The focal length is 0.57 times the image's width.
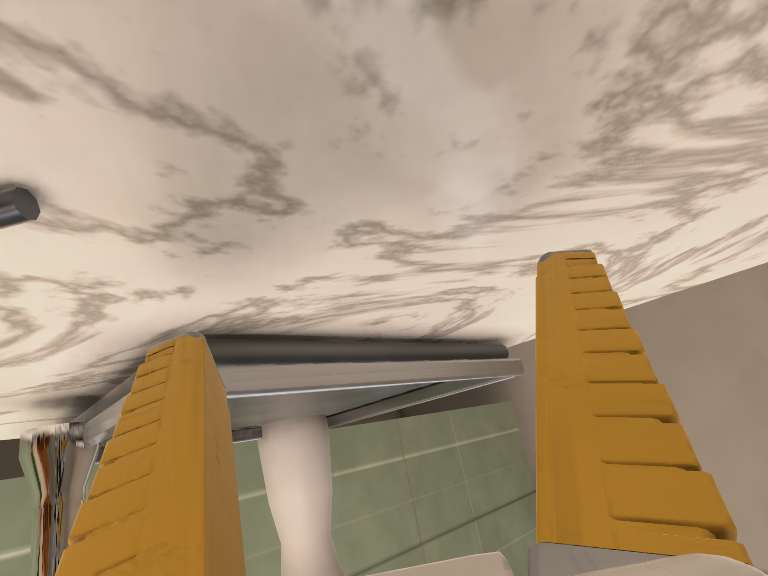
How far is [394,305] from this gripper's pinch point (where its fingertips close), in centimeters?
14.9

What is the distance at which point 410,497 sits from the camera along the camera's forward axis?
4.435ft

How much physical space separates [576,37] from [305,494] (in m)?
0.68

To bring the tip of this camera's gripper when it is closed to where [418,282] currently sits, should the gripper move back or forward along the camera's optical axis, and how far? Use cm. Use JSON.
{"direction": "forward", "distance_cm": 11.2}

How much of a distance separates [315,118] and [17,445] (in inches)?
75.87

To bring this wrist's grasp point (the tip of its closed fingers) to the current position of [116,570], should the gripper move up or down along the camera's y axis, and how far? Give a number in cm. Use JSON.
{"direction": "down", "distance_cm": 2.9}

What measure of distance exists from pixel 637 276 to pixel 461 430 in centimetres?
136.5

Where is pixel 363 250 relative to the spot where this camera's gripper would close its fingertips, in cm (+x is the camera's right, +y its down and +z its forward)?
(-0.7, -3.3, 5.0)

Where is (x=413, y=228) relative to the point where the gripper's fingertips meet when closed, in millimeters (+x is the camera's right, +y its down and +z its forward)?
(17, -42, 38)

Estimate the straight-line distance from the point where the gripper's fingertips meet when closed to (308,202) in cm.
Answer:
5.3

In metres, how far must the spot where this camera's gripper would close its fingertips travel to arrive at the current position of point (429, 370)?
0.26

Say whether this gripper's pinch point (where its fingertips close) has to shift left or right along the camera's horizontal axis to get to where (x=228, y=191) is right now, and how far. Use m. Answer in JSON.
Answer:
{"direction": "left", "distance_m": 0.050}

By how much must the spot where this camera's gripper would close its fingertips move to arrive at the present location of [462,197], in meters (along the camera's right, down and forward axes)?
(0.036, -0.052, 0.020)

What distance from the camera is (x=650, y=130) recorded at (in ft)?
0.55

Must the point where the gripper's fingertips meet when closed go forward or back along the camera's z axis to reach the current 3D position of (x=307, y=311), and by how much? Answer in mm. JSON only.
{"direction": "forward", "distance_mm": 123}

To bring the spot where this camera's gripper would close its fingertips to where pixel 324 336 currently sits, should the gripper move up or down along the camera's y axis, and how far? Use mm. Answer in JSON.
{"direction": "down", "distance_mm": 25}

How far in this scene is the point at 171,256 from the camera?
0.19 metres

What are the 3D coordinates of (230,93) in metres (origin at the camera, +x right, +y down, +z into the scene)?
(-0.039, -0.049, 0.113)

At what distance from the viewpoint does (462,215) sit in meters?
0.20

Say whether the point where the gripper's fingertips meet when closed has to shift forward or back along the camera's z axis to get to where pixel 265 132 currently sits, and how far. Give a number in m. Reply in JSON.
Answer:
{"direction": "back", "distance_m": 0.039}
